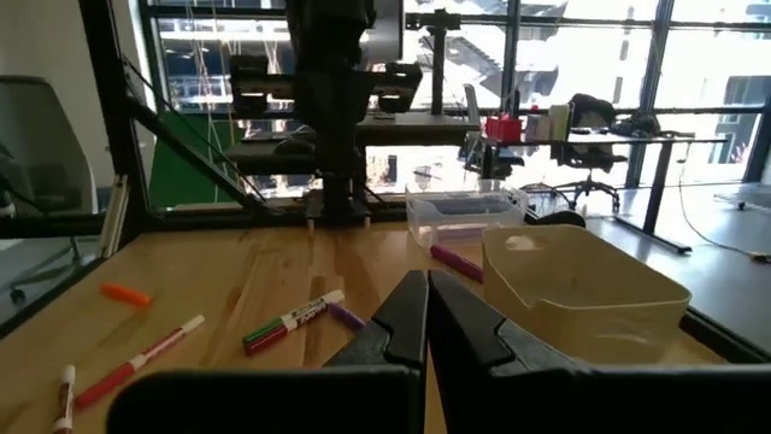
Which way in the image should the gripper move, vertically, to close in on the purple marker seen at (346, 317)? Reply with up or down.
down

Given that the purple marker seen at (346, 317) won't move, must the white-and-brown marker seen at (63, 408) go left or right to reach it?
right

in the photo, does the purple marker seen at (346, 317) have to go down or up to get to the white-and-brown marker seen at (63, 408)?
down

